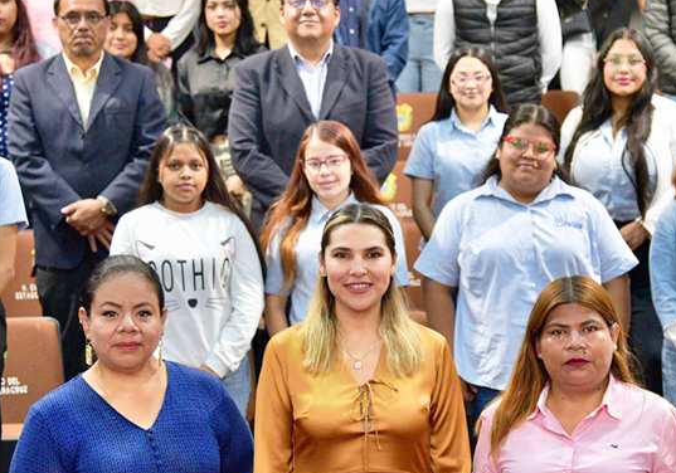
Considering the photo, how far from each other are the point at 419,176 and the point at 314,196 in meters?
0.82

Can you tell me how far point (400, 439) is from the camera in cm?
255

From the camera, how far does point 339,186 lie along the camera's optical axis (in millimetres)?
3821

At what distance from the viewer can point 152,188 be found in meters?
3.86

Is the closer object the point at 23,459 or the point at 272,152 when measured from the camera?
the point at 23,459

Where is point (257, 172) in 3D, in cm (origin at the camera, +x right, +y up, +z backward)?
(-25, 20, -429)

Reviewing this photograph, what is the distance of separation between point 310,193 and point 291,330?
49.5 inches

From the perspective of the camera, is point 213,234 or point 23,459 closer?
point 23,459

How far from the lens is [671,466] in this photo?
98.8 inches

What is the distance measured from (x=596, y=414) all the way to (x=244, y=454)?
0.69m

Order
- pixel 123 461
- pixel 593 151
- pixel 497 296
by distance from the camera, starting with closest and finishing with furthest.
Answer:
pixel 123 461 < pixel 497 296 < pixel 593 151

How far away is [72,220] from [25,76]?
538 mm

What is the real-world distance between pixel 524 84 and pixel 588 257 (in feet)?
6.97

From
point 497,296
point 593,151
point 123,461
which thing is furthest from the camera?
point 593,151

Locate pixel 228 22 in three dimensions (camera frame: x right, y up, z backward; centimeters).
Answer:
(-42, 84, -544)

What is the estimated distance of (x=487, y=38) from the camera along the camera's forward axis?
18.6 ft

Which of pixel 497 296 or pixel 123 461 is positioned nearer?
pixel 123 461

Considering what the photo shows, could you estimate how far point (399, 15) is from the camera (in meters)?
5.92

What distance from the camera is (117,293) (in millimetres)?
2579

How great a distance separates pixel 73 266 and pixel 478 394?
140cm

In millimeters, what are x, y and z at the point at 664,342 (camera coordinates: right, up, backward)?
(912, -297, -3738)

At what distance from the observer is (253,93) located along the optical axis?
4.40 metres

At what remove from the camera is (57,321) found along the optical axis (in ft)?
14.2
